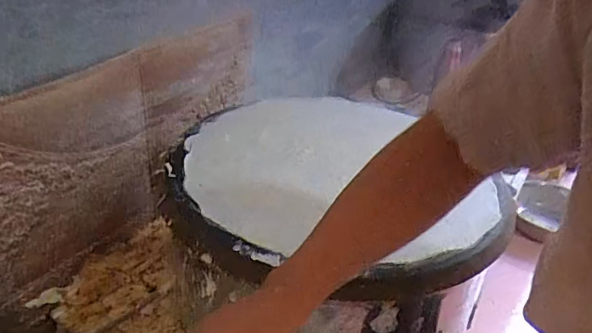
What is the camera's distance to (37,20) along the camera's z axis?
0.702 m

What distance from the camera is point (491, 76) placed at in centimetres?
35.3

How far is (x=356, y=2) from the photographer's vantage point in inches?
56.83

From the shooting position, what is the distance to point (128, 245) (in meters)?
0.972

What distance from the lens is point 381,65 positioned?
1.664 metres

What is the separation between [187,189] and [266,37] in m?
0.594

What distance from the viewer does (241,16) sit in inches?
42.39

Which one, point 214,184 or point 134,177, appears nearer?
point 214,184

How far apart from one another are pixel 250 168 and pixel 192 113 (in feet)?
1.051

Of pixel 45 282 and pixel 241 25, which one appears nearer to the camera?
pixel 45 282

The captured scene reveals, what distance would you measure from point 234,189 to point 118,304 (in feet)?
1.163

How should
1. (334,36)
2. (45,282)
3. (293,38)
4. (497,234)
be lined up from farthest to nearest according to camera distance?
(334,36)
(293,38)
(45,282)
(497,234)

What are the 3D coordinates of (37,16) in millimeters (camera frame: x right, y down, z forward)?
(-368, -214, 699)

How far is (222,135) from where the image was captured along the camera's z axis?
0.837m

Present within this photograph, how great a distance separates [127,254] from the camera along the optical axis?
957 mm

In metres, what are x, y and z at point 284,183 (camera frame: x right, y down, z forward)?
(-0.017, 0.025, 0.731)

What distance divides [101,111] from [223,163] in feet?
0.765

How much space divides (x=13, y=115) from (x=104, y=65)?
157 millimetres

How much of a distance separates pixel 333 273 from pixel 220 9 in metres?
0.915

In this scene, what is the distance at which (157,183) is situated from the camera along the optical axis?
75.3cm

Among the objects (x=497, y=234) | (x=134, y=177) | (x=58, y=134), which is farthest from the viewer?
(x=134, y=177)

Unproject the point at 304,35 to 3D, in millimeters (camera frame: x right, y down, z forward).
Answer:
(21, -349, 1304)
